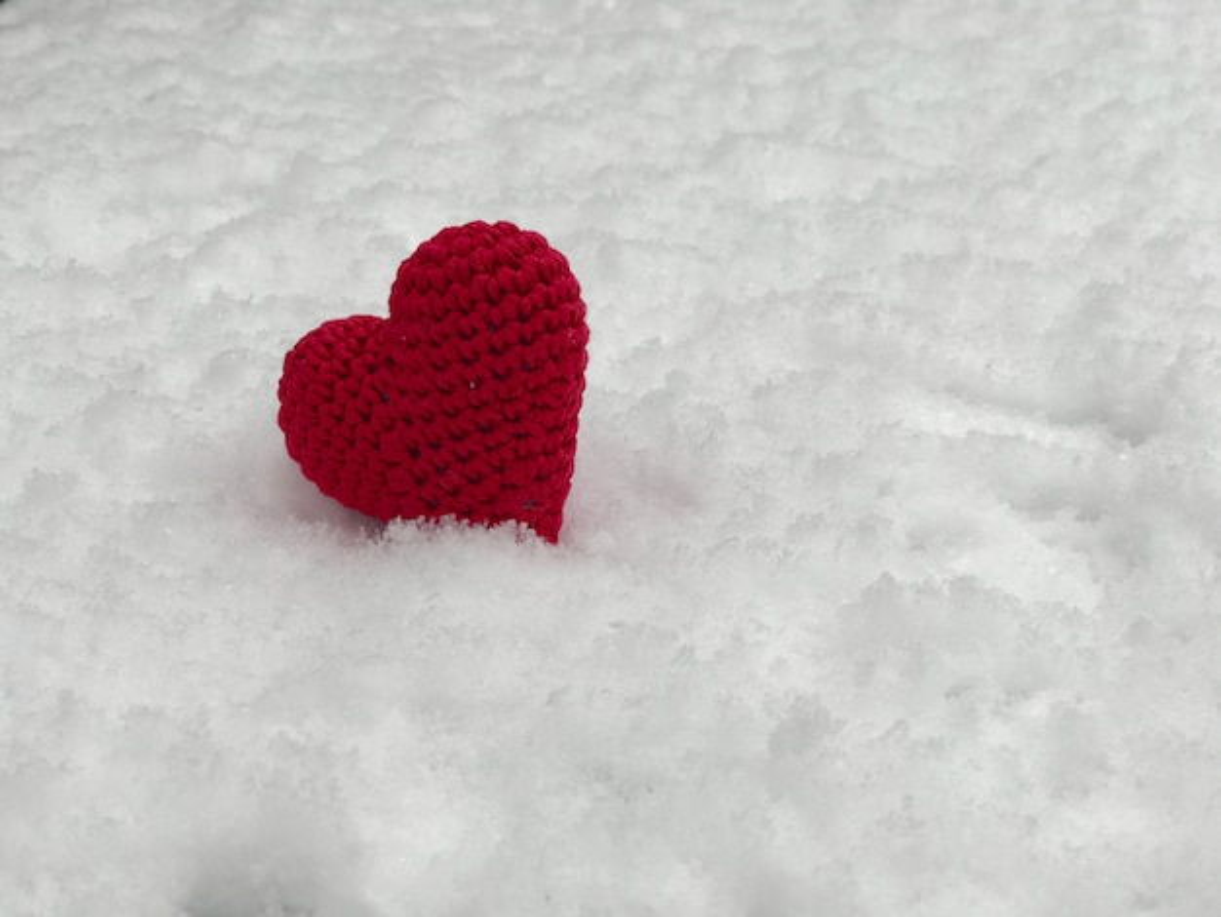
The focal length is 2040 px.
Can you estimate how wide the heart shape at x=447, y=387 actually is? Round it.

About 0.07 meters.

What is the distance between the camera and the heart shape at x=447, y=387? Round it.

About 0.42 meters.

